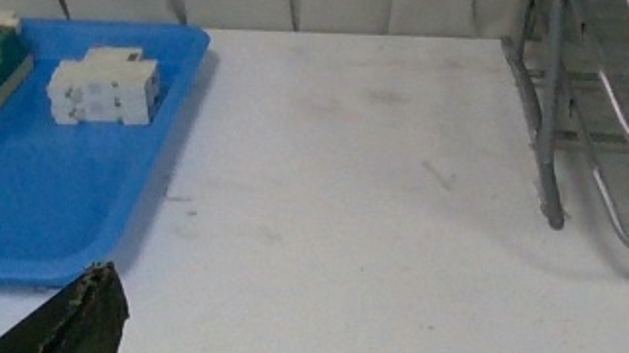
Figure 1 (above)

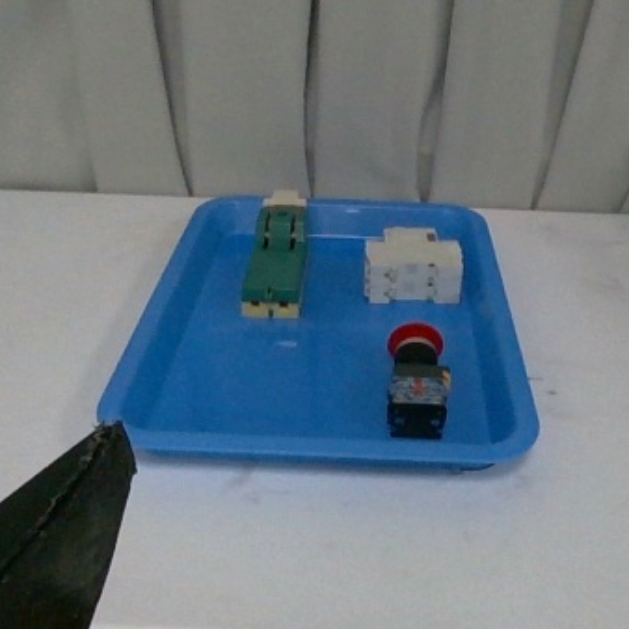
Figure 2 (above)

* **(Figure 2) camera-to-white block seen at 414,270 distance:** 59.4cm
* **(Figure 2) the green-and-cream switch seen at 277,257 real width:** 4.4cm
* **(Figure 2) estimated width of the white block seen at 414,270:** 7.7cm
